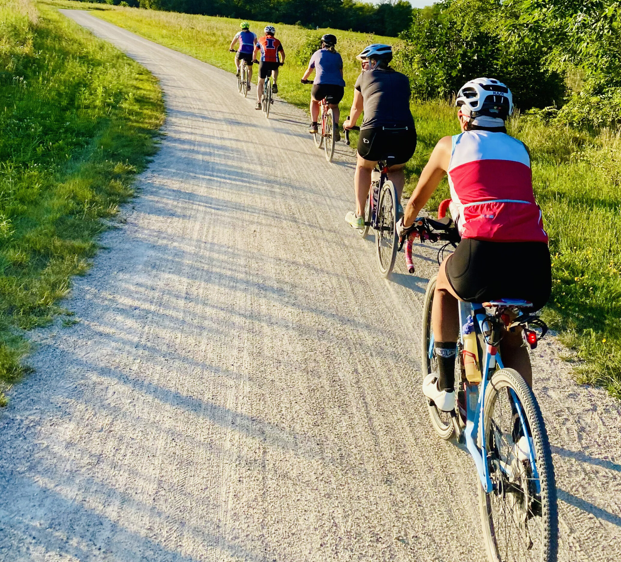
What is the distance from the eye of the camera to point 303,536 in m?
2.87

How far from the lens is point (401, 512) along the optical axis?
3.04 metres

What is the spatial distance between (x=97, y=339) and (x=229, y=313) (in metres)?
1.09

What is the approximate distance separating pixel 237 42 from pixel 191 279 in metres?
13.3

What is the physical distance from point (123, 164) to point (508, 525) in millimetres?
7998

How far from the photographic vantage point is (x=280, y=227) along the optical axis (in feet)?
23.3

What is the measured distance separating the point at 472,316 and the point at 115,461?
2154mm

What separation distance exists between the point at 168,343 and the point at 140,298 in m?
0.87

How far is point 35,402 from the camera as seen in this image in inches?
146

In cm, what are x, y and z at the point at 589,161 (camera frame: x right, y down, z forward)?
(513, -219, 1008)

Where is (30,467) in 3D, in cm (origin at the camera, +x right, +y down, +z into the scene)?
(-152, 101, 319)

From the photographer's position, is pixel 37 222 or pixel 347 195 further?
pixel 347 195

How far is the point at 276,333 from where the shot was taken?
4.76 metres

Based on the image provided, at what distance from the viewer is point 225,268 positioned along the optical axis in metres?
5.86

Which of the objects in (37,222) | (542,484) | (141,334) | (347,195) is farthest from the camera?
(347,195)

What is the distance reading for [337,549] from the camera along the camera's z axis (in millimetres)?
2806

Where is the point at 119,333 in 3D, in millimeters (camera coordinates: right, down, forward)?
(-1517, 419, 4601)

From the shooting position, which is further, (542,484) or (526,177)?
(526,177)

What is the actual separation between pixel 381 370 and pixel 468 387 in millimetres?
1146

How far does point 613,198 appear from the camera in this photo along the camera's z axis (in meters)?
8.08

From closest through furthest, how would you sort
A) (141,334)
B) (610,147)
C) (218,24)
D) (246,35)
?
1. (141,334)
2. (610,147)
3. (246,35)
4. (218,24)

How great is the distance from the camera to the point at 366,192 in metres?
6.82

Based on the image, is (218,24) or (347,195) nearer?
(347,195)
